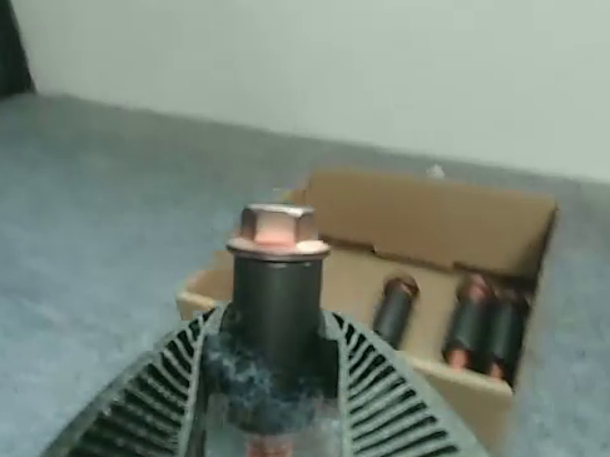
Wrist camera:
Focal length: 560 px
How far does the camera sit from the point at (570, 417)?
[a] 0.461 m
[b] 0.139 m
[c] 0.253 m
[c] 0.253 m
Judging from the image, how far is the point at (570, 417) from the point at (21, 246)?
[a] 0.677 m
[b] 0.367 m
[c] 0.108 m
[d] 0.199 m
[b] 0.367 m
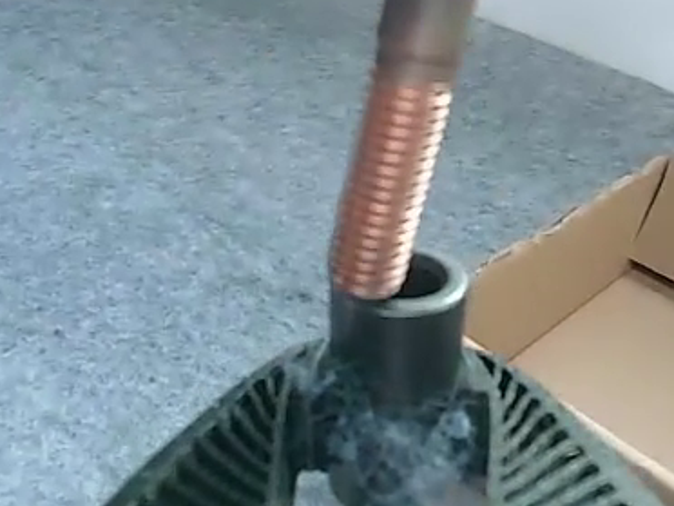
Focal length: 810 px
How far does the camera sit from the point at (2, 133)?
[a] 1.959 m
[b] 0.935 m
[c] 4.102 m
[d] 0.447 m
[d] 0.447 m
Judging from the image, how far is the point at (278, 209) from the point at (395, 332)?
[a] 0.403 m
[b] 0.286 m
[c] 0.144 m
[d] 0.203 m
[b] 0.286 m
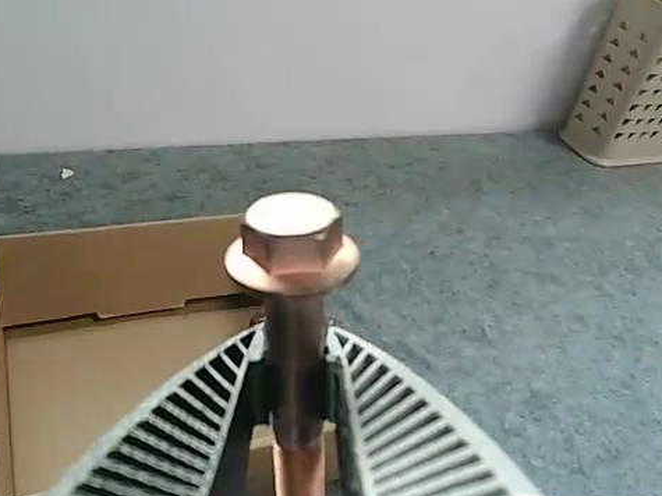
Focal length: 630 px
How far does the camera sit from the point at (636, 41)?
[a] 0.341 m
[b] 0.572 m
[b] 0.572 m
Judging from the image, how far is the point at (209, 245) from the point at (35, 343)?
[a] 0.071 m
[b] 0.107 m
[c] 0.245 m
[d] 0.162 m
[b] 0.107 m
